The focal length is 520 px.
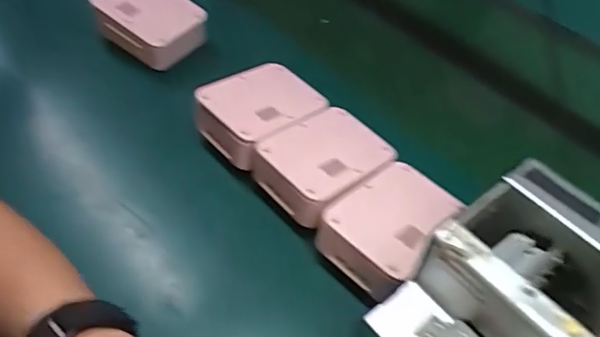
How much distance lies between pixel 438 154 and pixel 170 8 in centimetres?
42.6

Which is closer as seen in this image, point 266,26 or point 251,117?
point 251,117

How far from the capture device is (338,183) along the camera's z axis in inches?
19.94

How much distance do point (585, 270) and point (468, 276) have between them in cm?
10.8

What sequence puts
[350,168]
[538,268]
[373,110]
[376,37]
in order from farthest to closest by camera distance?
[373,110], [376,37], [350,168], [538,268]

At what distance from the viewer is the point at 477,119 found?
73.7 cm

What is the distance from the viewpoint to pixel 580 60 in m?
0.71

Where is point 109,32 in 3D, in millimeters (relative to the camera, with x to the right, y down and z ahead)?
(-250, -179, 679)

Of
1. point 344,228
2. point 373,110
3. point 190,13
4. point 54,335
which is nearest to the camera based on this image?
point 54,335

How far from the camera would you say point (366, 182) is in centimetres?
50.7

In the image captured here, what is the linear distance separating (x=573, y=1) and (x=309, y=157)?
0.73m

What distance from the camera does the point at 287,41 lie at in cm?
90.0

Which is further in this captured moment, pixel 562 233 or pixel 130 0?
pixel 130 0

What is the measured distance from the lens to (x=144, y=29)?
65.2 cm

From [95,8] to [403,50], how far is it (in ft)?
1.50

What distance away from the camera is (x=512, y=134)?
0.70 meters

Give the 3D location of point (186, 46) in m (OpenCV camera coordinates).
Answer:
(-0.141, -0.152, 0.642)

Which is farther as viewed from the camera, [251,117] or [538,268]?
[251,117]

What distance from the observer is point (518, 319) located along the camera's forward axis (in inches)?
13.59

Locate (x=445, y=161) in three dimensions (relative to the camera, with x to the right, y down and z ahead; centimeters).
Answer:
(21.3, -1.0, 75.5)

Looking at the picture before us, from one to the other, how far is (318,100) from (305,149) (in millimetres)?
81

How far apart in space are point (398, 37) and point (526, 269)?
50.6cm

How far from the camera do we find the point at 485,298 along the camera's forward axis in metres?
0.36
